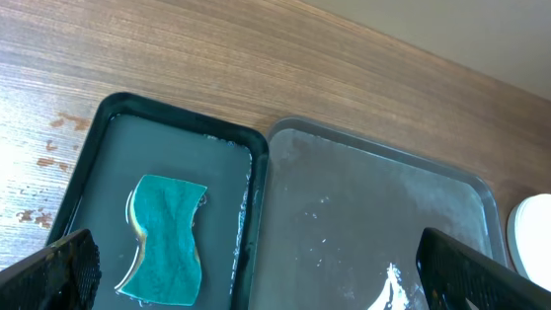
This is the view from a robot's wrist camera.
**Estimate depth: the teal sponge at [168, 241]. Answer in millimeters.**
The distance from the camera to the teal sponge at [168, 241] comes out to 304 millimeters.

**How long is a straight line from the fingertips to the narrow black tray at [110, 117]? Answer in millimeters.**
Right now, the narrow black tray at [110, 117] is 305 millimeters from the gripper tips.

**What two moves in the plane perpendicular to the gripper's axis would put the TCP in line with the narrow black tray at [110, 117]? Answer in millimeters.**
To line the gripper up with the narrow black tray at [110, 117] in its own frame, it should move 162 millimeters to the left and 67 millimeters down.

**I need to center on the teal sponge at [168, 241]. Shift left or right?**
The teal sponge at [168, 241] lies to the gripper's left.

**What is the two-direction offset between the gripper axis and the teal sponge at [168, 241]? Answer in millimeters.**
The in-plane displacement from the gripper axis to the teal sponge at [168, 241] amounts to 85 millimeters to the left and 154 millimeters down.

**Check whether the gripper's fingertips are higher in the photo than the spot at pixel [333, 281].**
Yes.

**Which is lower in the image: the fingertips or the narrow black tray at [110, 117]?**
In the image, the fingertips appear lower than the narrow black tray at [110, 117].

